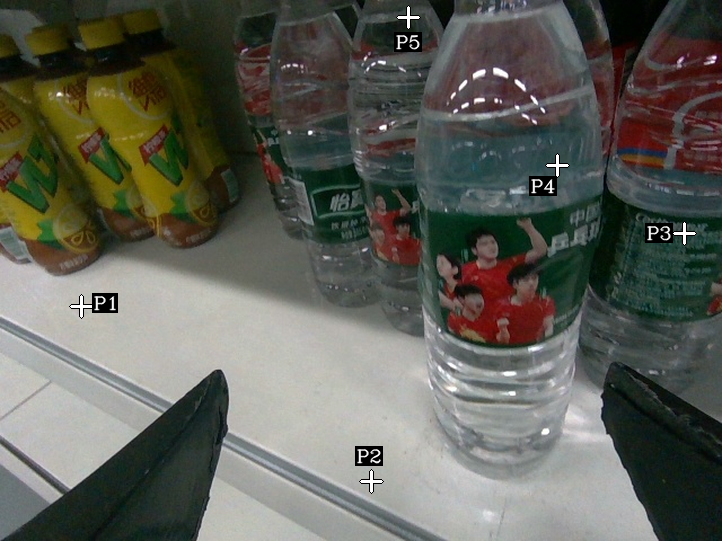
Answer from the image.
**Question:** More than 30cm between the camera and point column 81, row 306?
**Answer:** yes

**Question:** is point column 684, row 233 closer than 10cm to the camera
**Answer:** no

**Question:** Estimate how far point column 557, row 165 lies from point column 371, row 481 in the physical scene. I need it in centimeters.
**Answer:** 18cm

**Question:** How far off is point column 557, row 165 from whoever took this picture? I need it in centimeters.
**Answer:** 13cm

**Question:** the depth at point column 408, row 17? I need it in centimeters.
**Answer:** 20cm

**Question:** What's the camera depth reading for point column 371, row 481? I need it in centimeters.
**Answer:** 23cm

